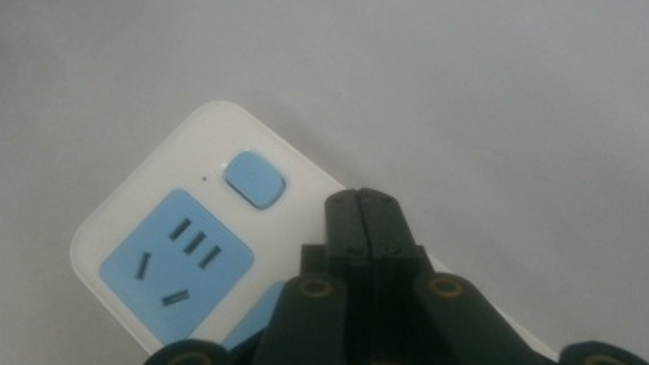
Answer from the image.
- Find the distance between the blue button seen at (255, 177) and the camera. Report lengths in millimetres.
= 118
